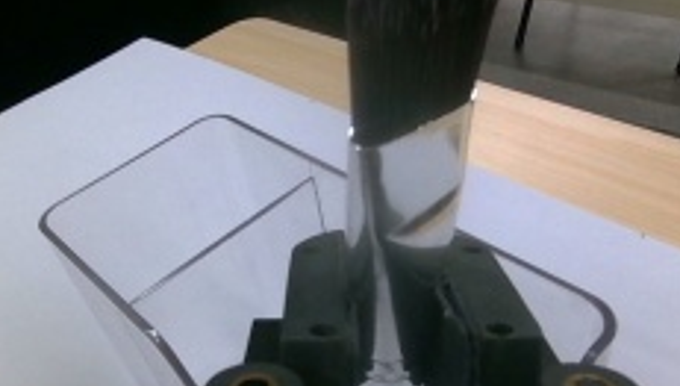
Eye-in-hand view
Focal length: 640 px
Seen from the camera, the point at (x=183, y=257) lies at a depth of 19.2 cm.
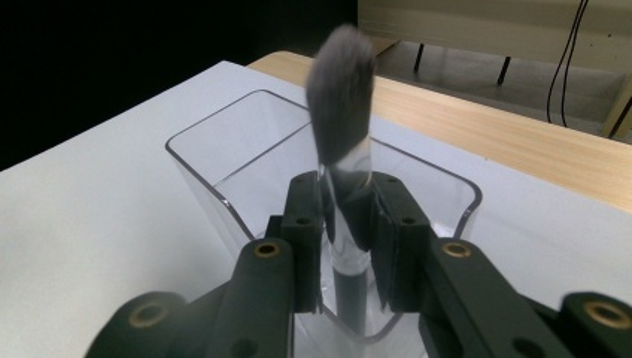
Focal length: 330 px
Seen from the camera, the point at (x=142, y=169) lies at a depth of 31.3 cm.
